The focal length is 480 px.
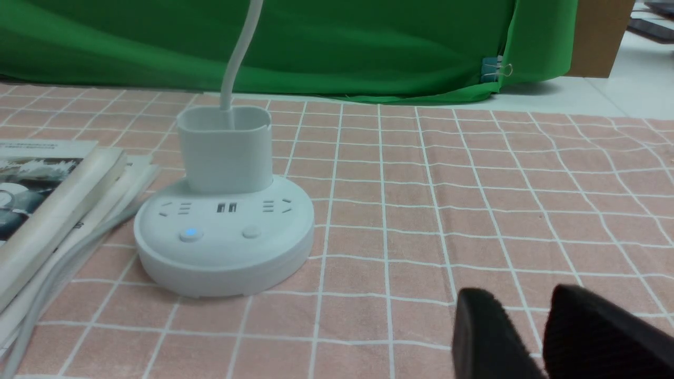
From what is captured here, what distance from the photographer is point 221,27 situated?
2.012ft

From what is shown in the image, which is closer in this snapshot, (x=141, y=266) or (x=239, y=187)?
(x=141, y=266)

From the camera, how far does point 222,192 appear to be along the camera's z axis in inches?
15.17

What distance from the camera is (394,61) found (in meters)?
0.65

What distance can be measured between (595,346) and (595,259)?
317 millimetres

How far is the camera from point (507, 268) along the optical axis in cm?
36.8

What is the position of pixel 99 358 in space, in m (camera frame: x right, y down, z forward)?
(-0.147, 0.096, 0.286)

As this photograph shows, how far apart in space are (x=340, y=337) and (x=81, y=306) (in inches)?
6.86

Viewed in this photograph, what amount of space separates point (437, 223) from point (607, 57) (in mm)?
489

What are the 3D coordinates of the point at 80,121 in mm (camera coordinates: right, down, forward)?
(-303, -87, 547)

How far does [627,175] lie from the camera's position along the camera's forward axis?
0.49 m

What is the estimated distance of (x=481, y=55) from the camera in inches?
25.05

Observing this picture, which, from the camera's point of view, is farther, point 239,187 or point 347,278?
point 239,187

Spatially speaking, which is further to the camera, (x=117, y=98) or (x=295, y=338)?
(x=117, y=98)

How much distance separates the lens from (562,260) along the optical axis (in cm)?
37.7

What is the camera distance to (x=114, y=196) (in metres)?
0.42

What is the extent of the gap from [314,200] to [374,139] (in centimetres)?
14.2

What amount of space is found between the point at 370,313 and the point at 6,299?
232mm

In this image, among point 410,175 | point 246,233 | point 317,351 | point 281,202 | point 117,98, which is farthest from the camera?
point 117,98

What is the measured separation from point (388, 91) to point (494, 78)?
142 millimetres

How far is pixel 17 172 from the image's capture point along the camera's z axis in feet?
1.26

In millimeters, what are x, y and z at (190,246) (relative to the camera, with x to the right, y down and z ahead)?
(-108, 33, 330)

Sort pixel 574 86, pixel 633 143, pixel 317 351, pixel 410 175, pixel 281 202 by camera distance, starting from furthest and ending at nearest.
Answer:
1. pixel 574 86
2. pixel 633 143
3. pixel 410 175
4. pixel 281 202
5. pixel 317 351
